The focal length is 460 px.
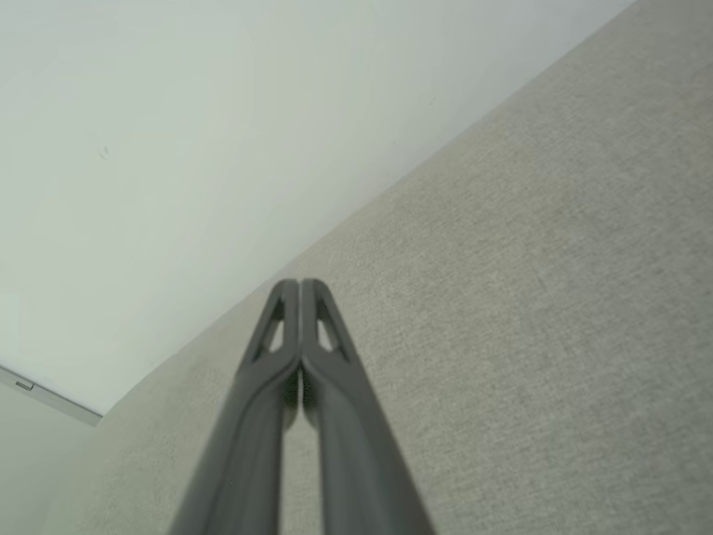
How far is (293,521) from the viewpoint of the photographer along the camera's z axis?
0.869ft

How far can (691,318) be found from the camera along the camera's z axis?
0.646 feet

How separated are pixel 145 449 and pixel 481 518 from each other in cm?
40.1

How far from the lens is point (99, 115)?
59.8 cm

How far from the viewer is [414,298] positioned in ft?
1.039

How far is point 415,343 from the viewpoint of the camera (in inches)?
11.31

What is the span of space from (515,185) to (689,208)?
4.34 inches

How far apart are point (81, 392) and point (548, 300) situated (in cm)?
108.5

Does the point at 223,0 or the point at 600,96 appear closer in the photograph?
the point at 600,96

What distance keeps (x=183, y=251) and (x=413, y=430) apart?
1.960 feet

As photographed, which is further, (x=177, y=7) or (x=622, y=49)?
(x=177, y=7)

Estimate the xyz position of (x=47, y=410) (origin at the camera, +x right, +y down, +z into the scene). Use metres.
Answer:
(-0.738, 0.345, 0.992)

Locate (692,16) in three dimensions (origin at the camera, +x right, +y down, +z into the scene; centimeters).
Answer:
(21.8, -16.4, 31.6)

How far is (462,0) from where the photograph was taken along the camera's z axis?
0.532 metres

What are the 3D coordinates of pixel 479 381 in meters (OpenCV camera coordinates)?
(0.062, 0.058, 0.241)

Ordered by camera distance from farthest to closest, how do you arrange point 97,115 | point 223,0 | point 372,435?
point 97,115
point 223,0
point 372,435

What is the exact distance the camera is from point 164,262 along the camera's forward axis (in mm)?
754

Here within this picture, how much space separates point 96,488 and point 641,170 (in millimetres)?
620

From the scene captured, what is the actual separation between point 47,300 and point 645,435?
3.112 feet

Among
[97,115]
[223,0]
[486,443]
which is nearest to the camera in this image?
[486,443]

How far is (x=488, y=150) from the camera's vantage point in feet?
1.248

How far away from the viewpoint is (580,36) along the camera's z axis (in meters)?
0.556

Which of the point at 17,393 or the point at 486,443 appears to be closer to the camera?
the point at 486,443
